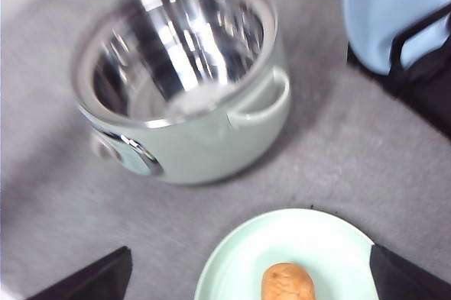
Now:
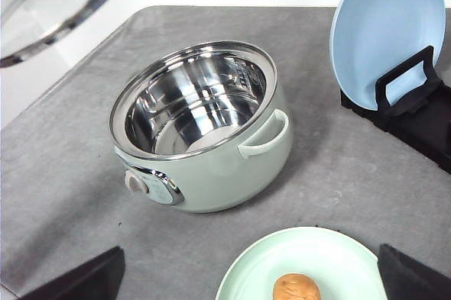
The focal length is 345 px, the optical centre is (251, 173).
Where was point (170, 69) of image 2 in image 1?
[146, 10]
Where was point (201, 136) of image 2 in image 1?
[184, 92]
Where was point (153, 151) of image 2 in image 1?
[125, 112]
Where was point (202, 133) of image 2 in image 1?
[184, 89]
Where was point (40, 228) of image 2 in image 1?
[1, 190]
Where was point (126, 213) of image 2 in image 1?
[97, 178]
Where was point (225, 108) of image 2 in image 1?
[213, 62]
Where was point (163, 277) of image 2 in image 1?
[140, 255]
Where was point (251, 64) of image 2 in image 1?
[247, 9]
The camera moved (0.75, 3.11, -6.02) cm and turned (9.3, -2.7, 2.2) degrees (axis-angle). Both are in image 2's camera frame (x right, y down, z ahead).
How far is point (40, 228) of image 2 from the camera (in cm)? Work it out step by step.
Match in image 1: (1, 190)
Lens distortion: small
Corrected for the turn = (1, 190) rotated by (-9.3, 2.7, -2.2) degrees = (21, 255)
Shift in y = 255 - 228 = 27 px
Pixels from centre = 255 - 173 = 82 px
Depth = (focal length * move down - pixels from centre * move ahead) / shift = (345 * 3.11 - 82 * (-6.02)) / 27 = (1072.95 - (-493.64)) / 27 = 1566.59 / 27 = 58.0 cm
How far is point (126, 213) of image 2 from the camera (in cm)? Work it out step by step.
Match in image 1: (97, 178)
Lens distortion: small
Corrected for the turn = (97, 178) rotated by (-9.3, 2.7, -2.2) degrees = (115, 240)
Shift in y = 240 - 213 = 27 px
Pixels from centre = 240 - 173 = 67 px
Depth = (focal length * move down - pixels from centre * move ahead) / shift = (345 * 3.11 - 67 * (-6.02)) / 27 = (1072.95 - (-403.34)) / 27 = 1476.29 / 27 = 54.7 cm
